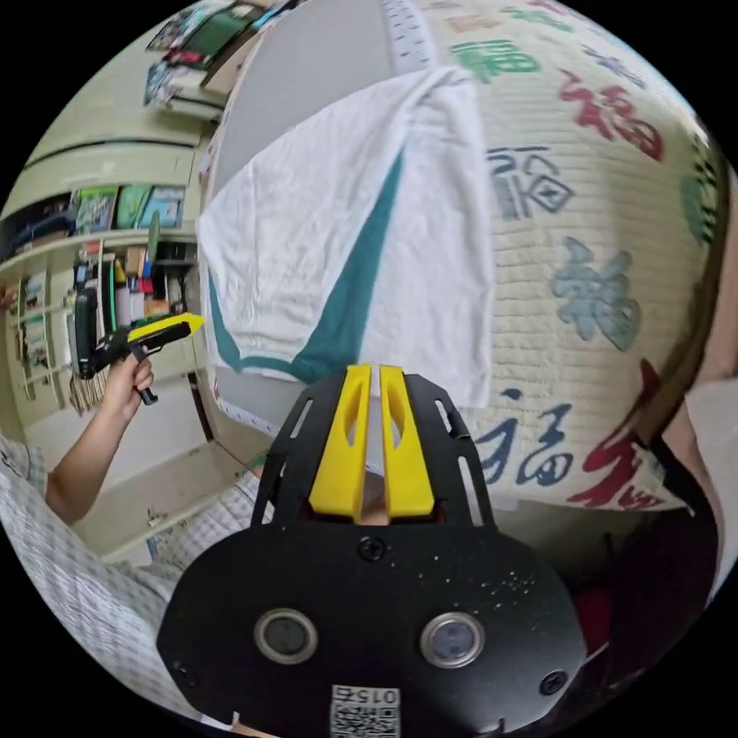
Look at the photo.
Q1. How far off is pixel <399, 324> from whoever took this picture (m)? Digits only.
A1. 0.272

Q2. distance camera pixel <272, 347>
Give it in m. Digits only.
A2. 0.405

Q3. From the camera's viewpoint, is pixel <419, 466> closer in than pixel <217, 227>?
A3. yes

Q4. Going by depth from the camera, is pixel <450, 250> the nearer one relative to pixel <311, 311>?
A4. yes

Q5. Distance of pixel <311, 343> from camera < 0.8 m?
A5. yes

